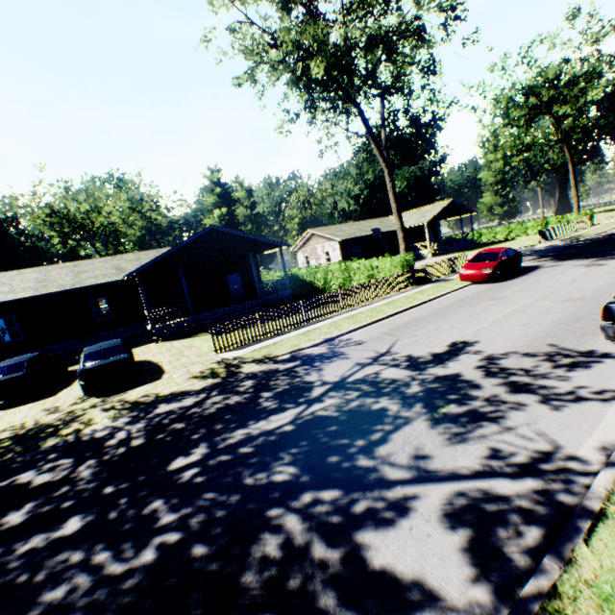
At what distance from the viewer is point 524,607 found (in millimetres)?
2754

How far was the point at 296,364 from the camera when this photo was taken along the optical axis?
1041 centimetres

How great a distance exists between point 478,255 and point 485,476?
16934 mm

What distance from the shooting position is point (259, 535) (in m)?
4.16

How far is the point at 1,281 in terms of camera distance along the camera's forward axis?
2125 centimetres

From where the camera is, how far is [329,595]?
10.8 feet

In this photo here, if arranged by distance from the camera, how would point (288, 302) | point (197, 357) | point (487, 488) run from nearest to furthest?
1. point (487, 488)
2. point (197, 357)
3. point (288, 302)

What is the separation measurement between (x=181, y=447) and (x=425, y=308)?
38.3 feet

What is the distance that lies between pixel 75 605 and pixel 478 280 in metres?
18.8

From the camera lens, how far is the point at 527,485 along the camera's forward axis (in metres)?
4.10

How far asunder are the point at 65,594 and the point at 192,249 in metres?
18.6

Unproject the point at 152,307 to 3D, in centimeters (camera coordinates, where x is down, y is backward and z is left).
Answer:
(4, -2361, 1192)

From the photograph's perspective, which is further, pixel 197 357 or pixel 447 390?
pixel 197 357

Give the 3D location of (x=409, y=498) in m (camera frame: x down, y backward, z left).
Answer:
(2.65, -4.27, -1.42)

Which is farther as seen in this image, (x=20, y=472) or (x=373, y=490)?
(x=20, y=472)

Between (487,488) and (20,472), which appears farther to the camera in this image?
(20,472)

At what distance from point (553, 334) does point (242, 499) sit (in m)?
9.05

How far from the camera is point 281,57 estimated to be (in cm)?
2212

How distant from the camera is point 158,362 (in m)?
14.6

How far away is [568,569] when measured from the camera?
297 cm

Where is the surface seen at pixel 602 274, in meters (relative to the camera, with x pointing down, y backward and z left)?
(-1.51, -14.02, -13.43)

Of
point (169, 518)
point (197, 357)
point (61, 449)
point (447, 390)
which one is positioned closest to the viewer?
point (169, 518)

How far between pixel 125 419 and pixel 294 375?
16.3ft
